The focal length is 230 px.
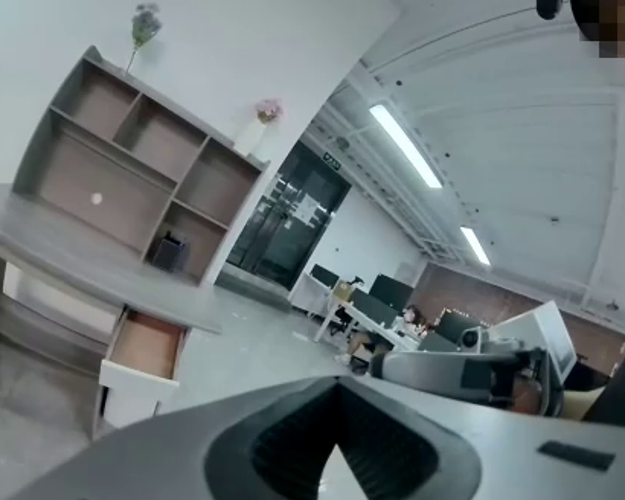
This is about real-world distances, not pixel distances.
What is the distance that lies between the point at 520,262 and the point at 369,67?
2.63m

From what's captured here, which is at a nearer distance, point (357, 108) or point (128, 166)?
point (128, 166)

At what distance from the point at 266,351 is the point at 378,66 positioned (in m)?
1.97

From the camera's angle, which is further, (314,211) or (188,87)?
(314,211)

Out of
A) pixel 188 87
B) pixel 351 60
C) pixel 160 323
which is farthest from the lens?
pixel 351 60

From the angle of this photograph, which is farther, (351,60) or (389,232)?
(389,232)

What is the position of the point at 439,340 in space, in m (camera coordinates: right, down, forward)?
(0.750, 0.533, 1.175)

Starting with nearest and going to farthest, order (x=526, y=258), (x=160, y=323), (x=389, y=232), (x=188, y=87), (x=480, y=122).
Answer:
(x=160, y=323) → (x=188, y=87) → (x=480, y=122) → (x=526, y=258) → (x=389, y=232)

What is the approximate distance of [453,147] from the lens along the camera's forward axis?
4.713 feet

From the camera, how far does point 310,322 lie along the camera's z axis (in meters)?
2.74

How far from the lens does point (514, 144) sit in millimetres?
1054

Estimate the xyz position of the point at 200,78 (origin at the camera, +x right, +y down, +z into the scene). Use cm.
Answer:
(-32.3, -48.8, 55.1)

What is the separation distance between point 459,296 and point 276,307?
8.667 ft

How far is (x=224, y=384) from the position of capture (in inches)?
36.05

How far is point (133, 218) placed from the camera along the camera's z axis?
1.779 feet

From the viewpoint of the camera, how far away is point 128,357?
0.33 metres

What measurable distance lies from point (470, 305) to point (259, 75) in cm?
353.3

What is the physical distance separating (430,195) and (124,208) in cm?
243.2

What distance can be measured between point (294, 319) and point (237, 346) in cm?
125.4

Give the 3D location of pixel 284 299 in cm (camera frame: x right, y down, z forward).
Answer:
(-33.7, 58.3, 267.0)

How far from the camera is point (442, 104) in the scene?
117.0 centimetres

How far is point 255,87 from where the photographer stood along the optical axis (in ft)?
2.03

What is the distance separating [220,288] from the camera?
2199mm
